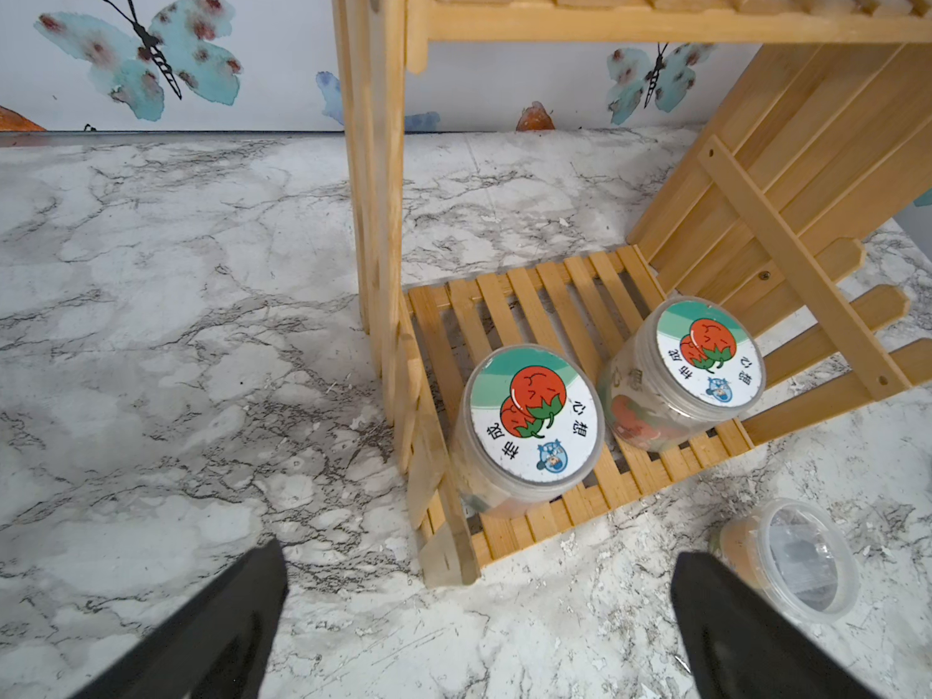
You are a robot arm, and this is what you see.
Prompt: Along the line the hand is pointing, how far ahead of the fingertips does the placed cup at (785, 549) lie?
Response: 12.5 centimeters.

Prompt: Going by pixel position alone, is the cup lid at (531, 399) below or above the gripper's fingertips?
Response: Above.

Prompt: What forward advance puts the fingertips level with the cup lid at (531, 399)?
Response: 13.5 centimeters.

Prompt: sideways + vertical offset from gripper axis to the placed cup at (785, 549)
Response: 20.5 centimeters to the right, then 15.9 centimeters down.

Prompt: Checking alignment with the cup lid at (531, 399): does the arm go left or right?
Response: Right.

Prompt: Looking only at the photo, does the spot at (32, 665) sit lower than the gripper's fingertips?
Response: Yes.

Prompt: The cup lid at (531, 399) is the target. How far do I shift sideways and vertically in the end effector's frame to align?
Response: 3.1 centimeters to the right, then 5.2 centimeters down.

